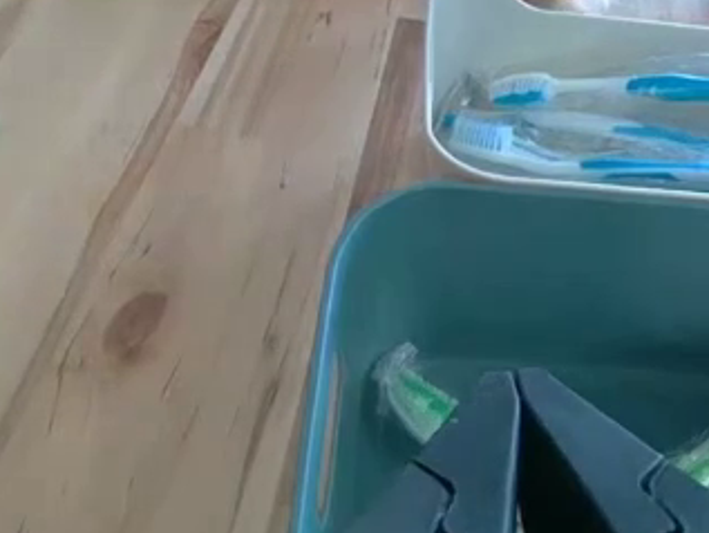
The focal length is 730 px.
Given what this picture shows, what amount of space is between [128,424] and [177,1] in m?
0.249

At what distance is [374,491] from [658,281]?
0.368 feet

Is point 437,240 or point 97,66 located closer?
point 437,240

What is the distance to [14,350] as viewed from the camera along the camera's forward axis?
0.267 m

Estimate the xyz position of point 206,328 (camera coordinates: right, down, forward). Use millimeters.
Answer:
(-52, 22, 274)

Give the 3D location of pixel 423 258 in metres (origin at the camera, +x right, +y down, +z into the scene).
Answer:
(0.022, -0.002, 0.224)

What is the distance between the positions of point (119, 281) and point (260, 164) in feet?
0.264

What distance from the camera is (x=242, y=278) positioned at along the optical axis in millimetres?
288

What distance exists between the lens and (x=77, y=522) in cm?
22.9

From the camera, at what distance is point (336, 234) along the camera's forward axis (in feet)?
0.995

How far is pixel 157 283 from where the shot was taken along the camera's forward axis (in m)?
0.287

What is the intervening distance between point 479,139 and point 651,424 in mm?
136

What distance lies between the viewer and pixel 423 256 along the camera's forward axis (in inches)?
8.78

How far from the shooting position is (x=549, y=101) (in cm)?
31.6

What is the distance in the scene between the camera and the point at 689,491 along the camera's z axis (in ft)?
0.210

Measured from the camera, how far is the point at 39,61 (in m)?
0.370

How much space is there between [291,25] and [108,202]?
5.78 inches

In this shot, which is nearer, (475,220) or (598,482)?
(598,482)

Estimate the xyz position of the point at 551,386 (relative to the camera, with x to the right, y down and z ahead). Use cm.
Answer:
(2.7, 1.6, 9.4)

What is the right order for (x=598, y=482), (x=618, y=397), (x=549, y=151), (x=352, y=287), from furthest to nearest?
(x=549, y=151) → (x=618, y=397) → (x=352, y=287) → (x=598, y=482)

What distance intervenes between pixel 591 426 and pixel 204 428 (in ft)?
0.618

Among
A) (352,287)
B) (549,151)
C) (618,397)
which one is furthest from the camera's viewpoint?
(549,151)

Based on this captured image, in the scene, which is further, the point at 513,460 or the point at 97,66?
the point at 97,66
